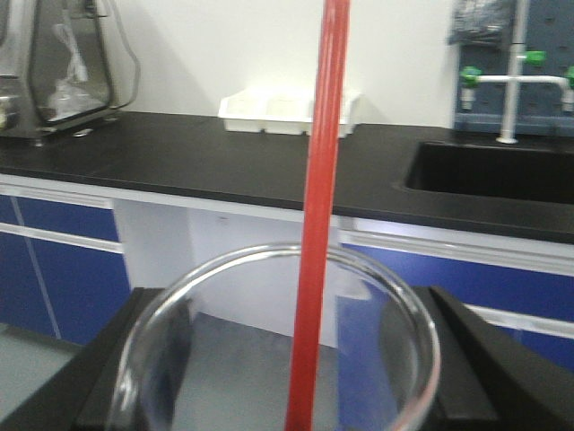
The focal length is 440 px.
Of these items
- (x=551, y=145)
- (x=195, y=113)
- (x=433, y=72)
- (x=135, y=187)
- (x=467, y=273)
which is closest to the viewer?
(x=467, y=273)

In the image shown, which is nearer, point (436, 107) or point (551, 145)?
point (551, 145)

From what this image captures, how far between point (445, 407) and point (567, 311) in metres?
1.003

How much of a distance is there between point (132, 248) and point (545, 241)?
3.507 feet

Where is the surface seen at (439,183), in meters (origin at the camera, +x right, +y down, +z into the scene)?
(0.479, -0.054, 1.383)

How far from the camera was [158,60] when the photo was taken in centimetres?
181.7

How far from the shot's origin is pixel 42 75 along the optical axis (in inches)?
59.31

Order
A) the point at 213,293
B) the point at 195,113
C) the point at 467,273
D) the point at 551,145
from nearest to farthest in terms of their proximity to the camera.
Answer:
the point at 213,293 < the point at 467,273 < the point at 551,145 < the point at 195,113

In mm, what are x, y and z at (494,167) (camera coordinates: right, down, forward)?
(611, -98, 1305)

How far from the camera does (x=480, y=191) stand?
1346 millimetres

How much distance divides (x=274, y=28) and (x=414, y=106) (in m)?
0.571

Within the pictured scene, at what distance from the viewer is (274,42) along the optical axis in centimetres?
162.3

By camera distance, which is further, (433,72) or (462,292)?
(433,72)

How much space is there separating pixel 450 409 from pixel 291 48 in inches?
64.64

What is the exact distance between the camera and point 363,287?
4.42 inches

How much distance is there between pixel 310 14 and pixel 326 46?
1.582m

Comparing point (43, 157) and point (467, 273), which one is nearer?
point (467, 273)

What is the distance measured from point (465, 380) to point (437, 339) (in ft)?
0.035

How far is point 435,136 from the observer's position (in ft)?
4.635

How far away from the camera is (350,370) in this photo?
4.72 inches

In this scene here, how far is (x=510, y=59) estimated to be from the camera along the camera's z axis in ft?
4.346

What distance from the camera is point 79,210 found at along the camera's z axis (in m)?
1.280

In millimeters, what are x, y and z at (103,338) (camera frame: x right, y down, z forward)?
(-39, 29, 95)
